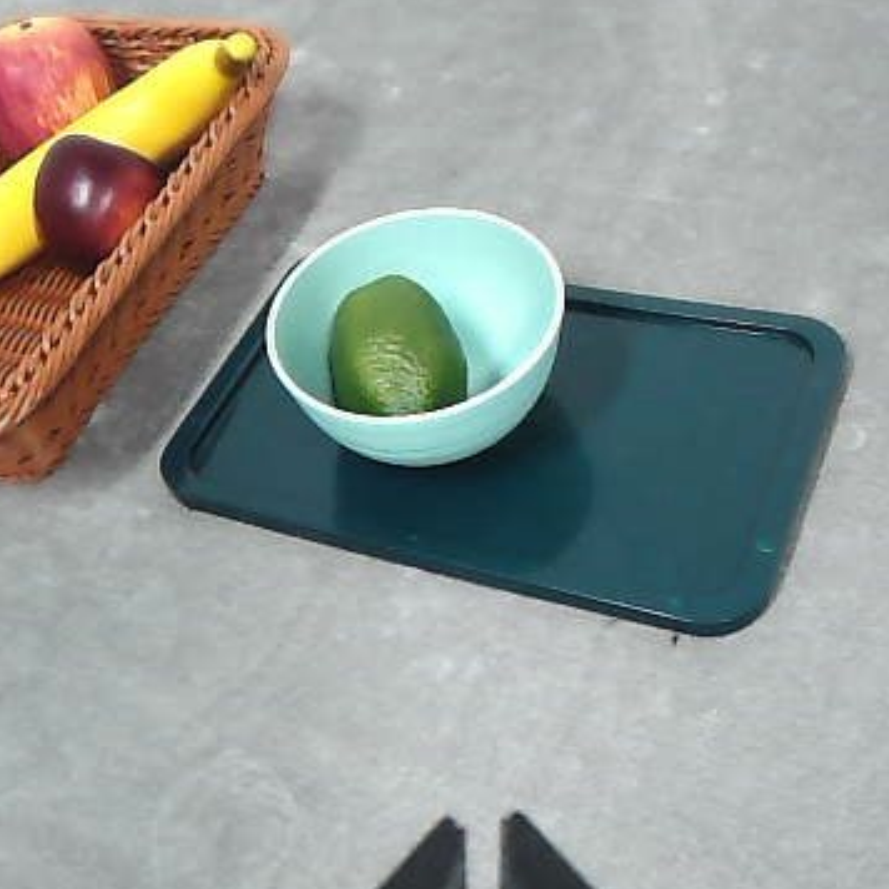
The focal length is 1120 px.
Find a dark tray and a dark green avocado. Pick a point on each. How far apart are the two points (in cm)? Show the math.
Dark tray: pixel (682, 463), depth ≈ 45.6 cm
Dark green avocado: pixel (395, 348), depth ≈ 45.3 cm
Difference in the image plane ≈ 12.5 cm
Depth difference = 45.6 - 45.3 = 0.3 cm
Distance = √(difference in the image plane² + depth difference²) = √(12.5² + 0.3²) = 12.5 cm
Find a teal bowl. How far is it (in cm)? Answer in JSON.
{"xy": [508, 310], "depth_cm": 47.7}
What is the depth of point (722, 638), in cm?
41.1
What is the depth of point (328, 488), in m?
0.478
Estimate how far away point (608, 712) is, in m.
0.400
